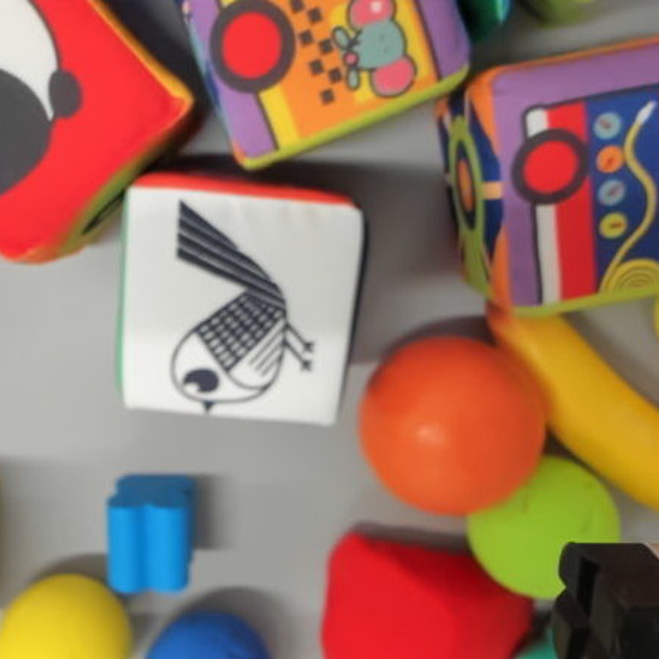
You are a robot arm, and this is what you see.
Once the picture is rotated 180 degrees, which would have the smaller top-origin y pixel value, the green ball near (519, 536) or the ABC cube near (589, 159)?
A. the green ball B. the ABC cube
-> A
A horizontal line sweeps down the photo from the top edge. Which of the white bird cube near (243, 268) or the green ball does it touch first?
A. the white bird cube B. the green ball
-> A
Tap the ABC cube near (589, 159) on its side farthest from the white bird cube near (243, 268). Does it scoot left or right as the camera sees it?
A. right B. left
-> B
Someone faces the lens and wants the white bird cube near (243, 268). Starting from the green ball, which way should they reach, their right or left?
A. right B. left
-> A
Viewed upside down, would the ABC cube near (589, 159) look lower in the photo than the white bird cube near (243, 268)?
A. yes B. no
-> A
